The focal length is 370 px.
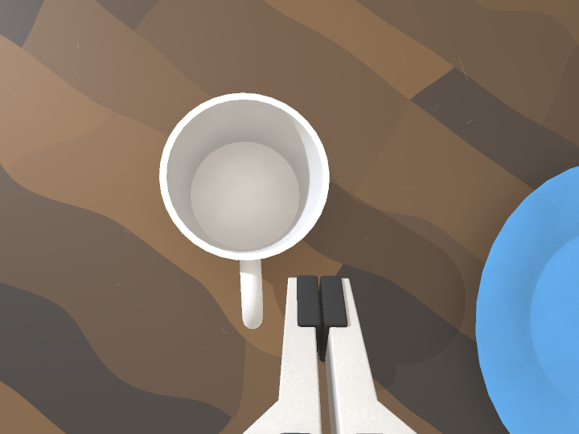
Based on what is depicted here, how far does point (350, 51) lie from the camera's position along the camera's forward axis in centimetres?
25.4

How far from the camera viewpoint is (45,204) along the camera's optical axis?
0.23 metres

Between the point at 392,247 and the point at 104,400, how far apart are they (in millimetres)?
202

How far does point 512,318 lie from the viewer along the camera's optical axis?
0.24 m

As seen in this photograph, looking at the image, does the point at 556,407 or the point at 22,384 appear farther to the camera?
the point at 556,407

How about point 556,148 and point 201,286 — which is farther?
point 556,148

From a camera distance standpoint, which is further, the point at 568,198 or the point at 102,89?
the point at 568,198

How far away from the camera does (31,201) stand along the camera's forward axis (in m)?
0.22

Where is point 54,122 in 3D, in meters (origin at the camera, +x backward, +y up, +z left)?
(-0.228, 0.058, 0.144)

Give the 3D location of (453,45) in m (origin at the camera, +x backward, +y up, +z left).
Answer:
(-0.264, 0.122, -0.116)

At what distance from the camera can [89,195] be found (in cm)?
22.8

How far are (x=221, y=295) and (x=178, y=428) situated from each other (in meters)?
0.08

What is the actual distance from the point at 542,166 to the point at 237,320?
0.24 metres

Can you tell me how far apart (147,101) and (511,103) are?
0.822 feet

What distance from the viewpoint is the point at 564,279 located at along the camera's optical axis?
0.26 m

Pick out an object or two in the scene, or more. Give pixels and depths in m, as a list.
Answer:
- mug [244, 183]: 0.236 m

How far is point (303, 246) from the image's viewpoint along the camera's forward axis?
0.24 meters

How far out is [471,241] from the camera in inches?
10.09
